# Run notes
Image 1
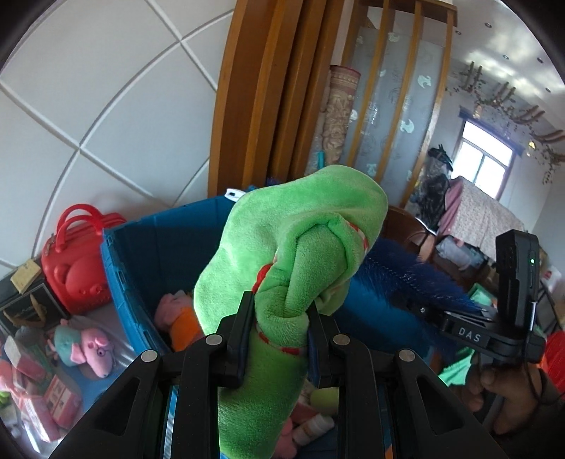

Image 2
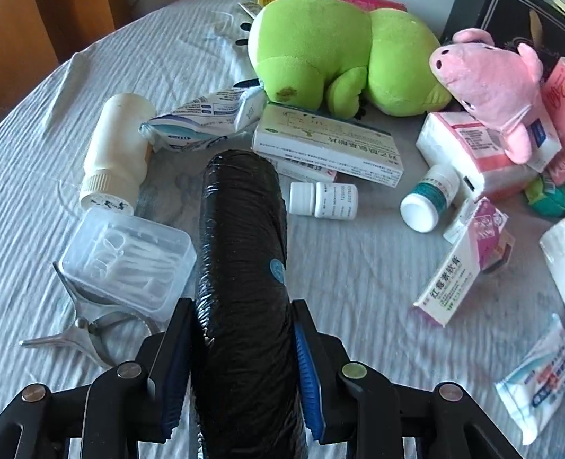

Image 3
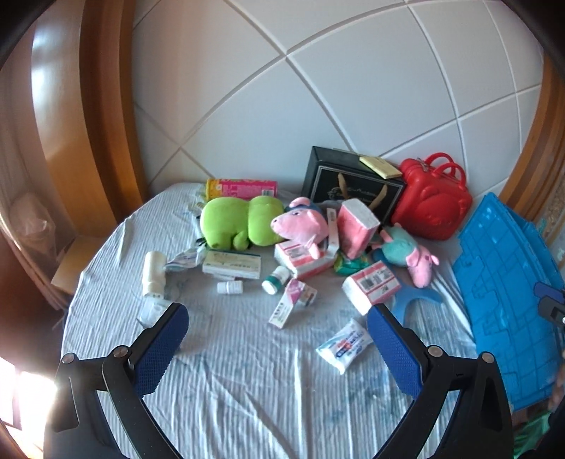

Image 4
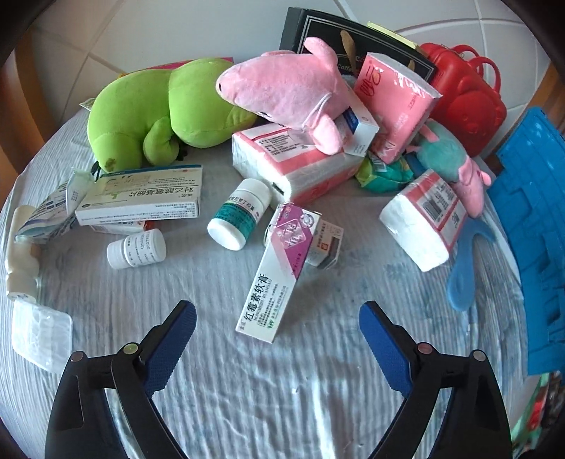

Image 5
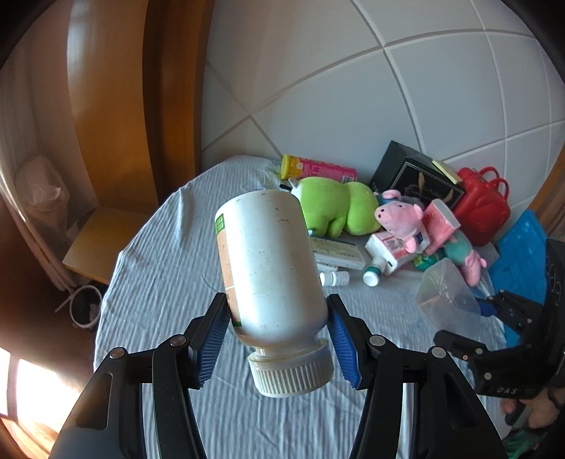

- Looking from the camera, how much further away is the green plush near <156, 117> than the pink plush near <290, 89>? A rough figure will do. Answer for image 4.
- Compared with the pink plush near <290, 89>, the green plush near <156, 117> is farther from the lens by 31 mm.
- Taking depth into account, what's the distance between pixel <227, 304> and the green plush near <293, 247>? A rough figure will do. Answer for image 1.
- The distance from pixel <227, 304> to the green plush near <293, 247> is 55 mm.
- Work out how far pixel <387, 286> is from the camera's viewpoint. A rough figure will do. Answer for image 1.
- The distance between the camera and pixel <387, 286> comes out to 199 mm.
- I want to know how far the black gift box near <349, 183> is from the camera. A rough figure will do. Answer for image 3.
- The camera is separated from the black gift box near <349, 183> by 562 mm.
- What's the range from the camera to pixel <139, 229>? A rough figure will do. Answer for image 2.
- From where the picture was taken, pixel <139, 229> is about 231 mm away.
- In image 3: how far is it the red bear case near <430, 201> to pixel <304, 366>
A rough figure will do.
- Measured point to point, the red bear case near <430, 201> and pixel <304, 366> are 570 mm apart.
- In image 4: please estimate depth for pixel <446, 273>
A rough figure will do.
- By my estimate, pixel <446, 273> is 221 mm from the camera.
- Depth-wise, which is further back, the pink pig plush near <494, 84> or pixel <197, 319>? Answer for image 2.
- When the pink pig plush near <494, 84> and pixel <197, 319> are compared by camera distance, the farther is the pink pig plush near <494, 84>.
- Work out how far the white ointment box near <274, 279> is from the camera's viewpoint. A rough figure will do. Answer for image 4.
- The distance between the lens and the white ointment box near <274, 279> is 148 mm.
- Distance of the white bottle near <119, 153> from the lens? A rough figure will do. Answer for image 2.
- By my estimate, the white bottle near <119, 153> is 217 mm from the camera.
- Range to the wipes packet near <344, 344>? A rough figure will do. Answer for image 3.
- In camera coordinates, the wipes packet near <344, 344> has a depth of 376 mm.
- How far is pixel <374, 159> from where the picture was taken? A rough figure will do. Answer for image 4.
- From where the picture was taken, pixel <374, 159> is about 239 mm away.
